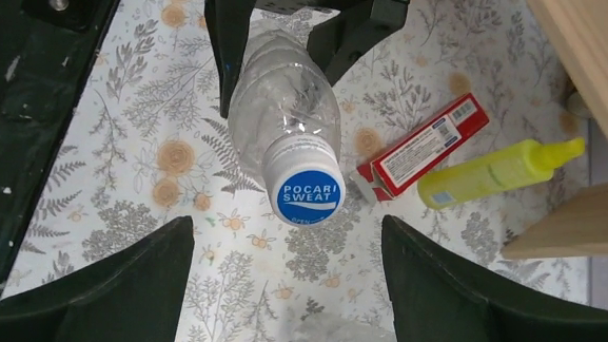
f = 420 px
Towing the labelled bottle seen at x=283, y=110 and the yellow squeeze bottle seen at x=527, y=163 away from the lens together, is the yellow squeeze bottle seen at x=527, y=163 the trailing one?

no

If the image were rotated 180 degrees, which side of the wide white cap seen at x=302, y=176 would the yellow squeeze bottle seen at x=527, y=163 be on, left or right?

left

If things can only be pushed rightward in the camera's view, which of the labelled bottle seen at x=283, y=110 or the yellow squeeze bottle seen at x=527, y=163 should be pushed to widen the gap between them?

the yellow squeeze bottle

